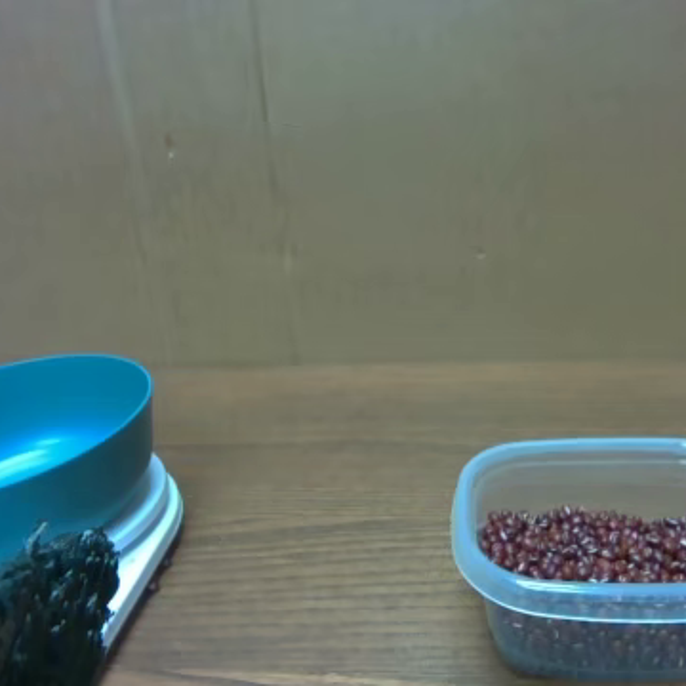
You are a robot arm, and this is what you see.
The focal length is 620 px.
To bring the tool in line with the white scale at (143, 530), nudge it left.
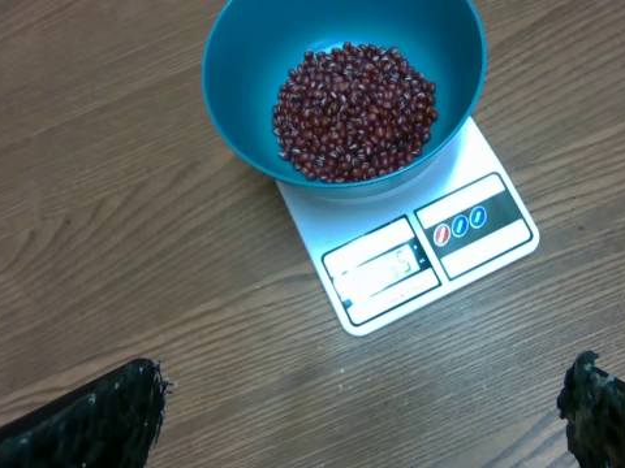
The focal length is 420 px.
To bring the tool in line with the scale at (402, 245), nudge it right.
